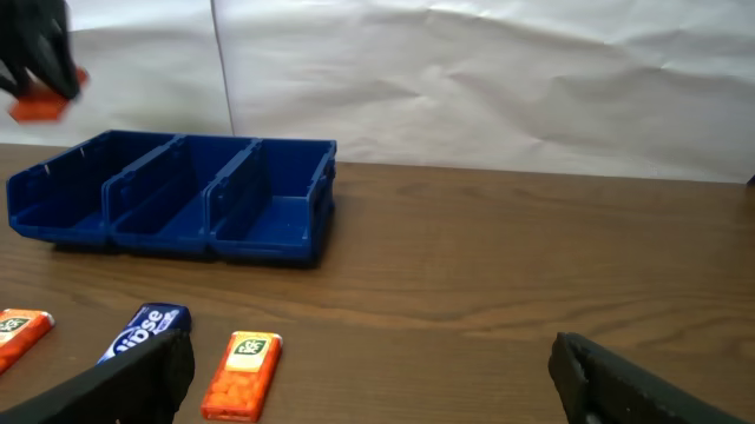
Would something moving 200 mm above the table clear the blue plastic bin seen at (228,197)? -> Yes.
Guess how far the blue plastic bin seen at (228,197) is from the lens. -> The depth is 388 mm.
